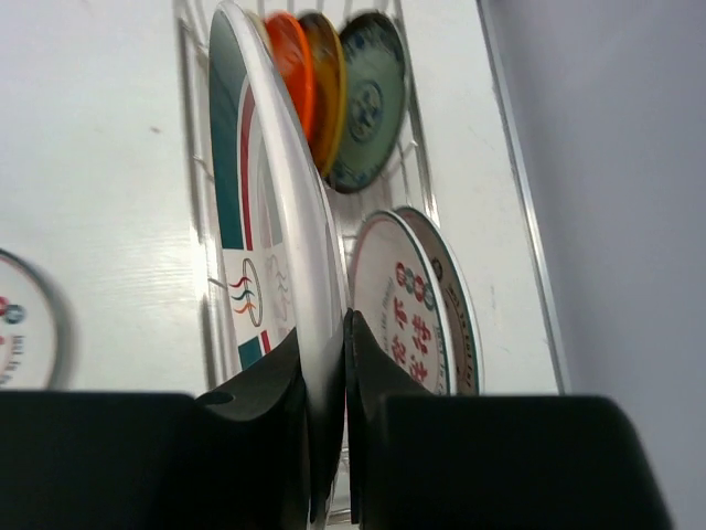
I'd like the distance from the camera to the red-circle plate at (x=403, y=304). -> 12.6 inches.
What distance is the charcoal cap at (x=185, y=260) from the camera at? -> I can't find the charcoal cap in this picture.
Is the distance from the camera to the point at (x=600, y=225) smaller than the distance from the camera to the point at (x=298, y=414)? -> No.
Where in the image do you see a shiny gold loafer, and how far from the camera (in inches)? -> The camera can't see the shiny gold loafer from here.
I'm wondering how far the point at (x=15, y=394) is from the point at (x=591, y=200). -> 19.9 inches.
